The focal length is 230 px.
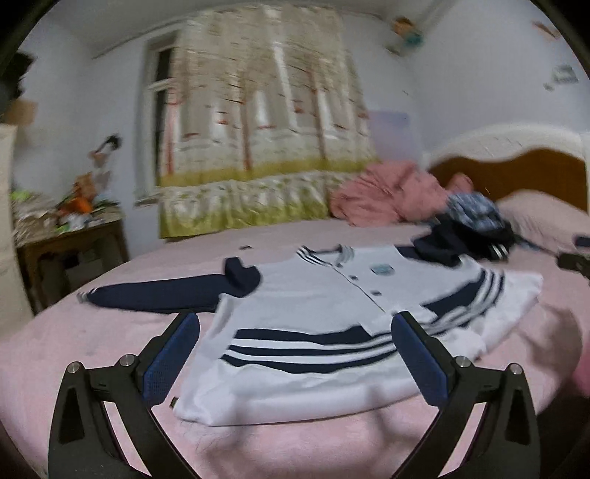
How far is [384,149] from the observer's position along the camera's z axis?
1.444 m

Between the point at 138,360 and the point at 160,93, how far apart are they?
6.567ft

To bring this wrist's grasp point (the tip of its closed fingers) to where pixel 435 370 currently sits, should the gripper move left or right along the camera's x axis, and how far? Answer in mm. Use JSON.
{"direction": "right", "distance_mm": 52}

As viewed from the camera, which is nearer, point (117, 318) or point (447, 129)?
point (117, 318)

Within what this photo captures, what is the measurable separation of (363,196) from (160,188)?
122.9 cm

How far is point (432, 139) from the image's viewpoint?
1.329 meters

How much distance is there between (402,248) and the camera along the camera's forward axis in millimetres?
666

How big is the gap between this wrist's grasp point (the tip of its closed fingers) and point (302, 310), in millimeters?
262

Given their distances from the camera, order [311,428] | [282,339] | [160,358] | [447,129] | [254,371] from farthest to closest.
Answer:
[447,129] > [282,339] > [254,371] > [311,428] > [160,358]

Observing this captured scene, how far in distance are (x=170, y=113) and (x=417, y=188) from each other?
1538mm

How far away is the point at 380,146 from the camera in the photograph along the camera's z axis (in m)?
1.437

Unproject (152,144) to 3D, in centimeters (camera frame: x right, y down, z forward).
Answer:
(-104.3, -75.6, 131.9)

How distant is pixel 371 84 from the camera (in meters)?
1.314

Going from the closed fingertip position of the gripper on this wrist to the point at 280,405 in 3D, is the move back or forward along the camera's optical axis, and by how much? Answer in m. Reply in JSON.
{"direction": "forward", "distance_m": 0.041}

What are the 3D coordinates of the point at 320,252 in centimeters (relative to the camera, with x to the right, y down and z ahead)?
(9.0, 1.9, 74.5)

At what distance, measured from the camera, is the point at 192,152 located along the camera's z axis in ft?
3.982

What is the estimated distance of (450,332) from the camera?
22.9cm

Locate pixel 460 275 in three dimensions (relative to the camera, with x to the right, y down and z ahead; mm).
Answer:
(369, 63, 398)

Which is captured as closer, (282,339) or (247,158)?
(282,339)

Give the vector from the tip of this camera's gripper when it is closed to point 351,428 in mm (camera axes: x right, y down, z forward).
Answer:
(51, 121, 12)

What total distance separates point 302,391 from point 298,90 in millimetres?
1536

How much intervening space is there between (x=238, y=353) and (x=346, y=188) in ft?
4.034

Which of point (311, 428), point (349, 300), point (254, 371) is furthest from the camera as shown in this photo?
point (349, 300)

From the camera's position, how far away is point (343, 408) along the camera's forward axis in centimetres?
16.6

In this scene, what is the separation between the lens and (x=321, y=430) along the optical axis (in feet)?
0.476

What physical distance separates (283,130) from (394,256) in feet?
3.452
